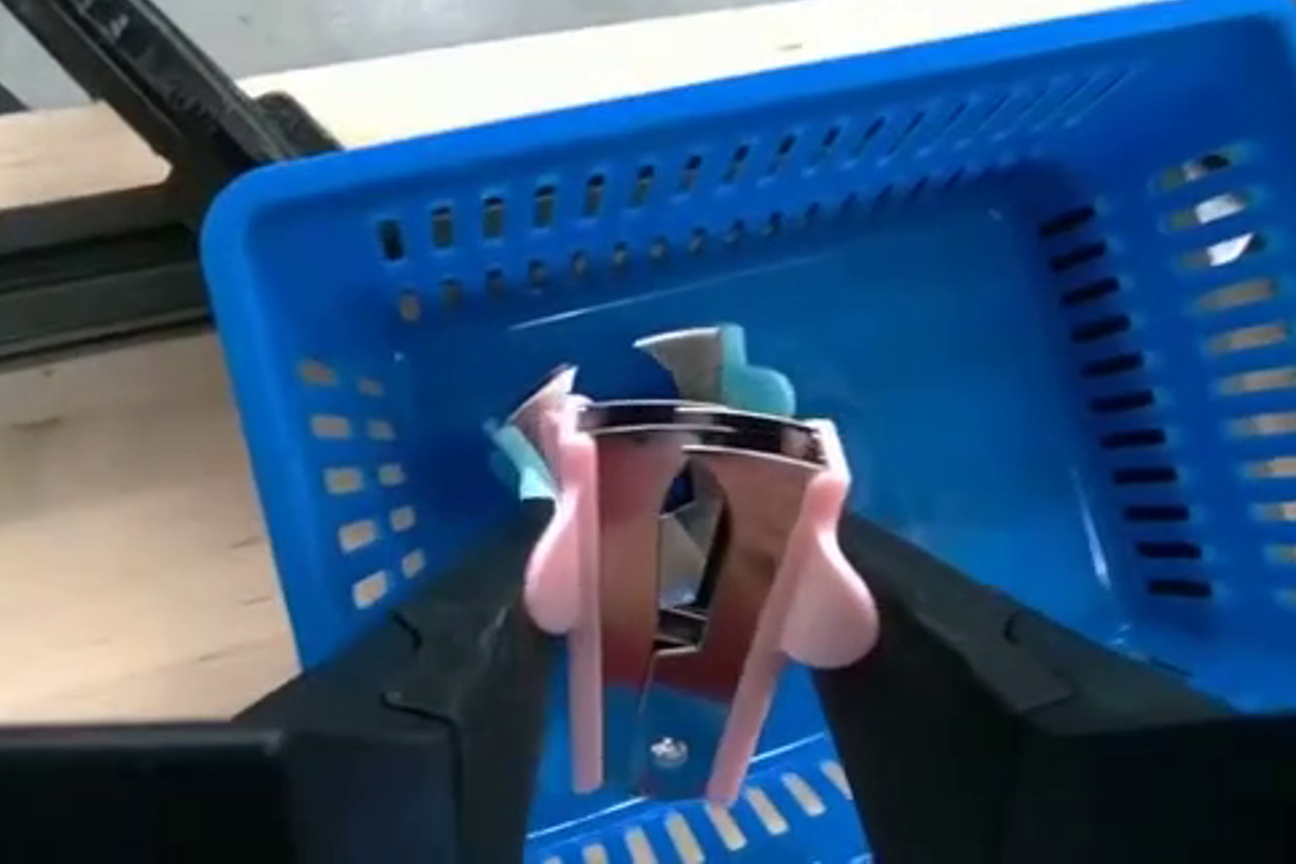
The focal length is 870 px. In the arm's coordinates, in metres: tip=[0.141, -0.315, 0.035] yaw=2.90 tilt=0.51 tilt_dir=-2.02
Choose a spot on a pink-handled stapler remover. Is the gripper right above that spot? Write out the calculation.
Pink-handled stapler remover: pixel (682, 556)
Going straight down, the gripper lands at: (686, 528)
Gap right in the picture ≈ -0.002 m
Gap up in the picture ≈ -0.004 m
Picture right, in the arm's axes = (cos(yaw), sin(yaw)) = (cos(2.90), sin(2.90)) = (-0.971, 0.239)
Picture up, in the arm's axes = (-sin(yaw), cos(yaw)) = (-0.239, -0.971)
Move = gap right × picture right + gap up × picture up = -0.002 × (-0.971, 0.239) + (-0.004) × (-0.239, -0.971) = (0.003, 0.003) m
Target = tip + move = (0.141, -0.315) + (0.003, 0.003) = (0.144, -0.312) m
Distance to move = √(0.003² + 0.003²) = 0.004 m
Lined up (within 0.02 m)? 0.004 < 0.02, so yes
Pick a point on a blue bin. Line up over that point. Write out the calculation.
Blue bin: pixel (1071, 382)
Going straight down, the gripper lands at: (686, 528)
Gap right in the picture ≈ 0.086 m
Gap up in the picture ≈ 0.026 m
Picture right, in the arm's axes = (cos(yaw), sin(yaw)) = (cos(2.90), sin(2.90)) = (-0.971, 0.239)
Picture up, in the arm's axes = (-sin(yaw), cos(yaw)) = (-0.239, -0.971)
Move = gap right × picture right + gap up × picture up = 0.086 × (-0.971, 0.239) + 0.026 × (-0.239, -0.971) = (-0.090, -0.005) m
Target = tip + move = (0.141, -0.315) + (-0.090, -0.005) = (0.051, -0.320) m
Distance to move = √((-0.090)² + (-0.005)²) = 0.090 m
Lined up before the move (within 0.02 m)? 0.090 ≥ 0.02, so no
